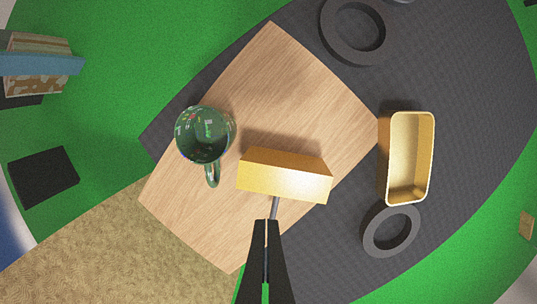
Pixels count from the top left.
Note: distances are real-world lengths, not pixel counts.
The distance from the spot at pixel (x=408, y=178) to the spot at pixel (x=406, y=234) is 10.5 cm.
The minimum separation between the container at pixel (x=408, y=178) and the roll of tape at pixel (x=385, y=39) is 6.7 cm.
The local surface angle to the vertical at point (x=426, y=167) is 1°.
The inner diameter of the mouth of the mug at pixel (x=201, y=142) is 7.0 cm.
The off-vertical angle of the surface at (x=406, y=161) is 90°.
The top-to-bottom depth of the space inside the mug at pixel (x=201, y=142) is 5.1 cm.
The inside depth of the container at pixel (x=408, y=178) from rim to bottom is 3.9 cm.
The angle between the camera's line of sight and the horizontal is 76°.
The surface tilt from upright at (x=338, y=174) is 90°.
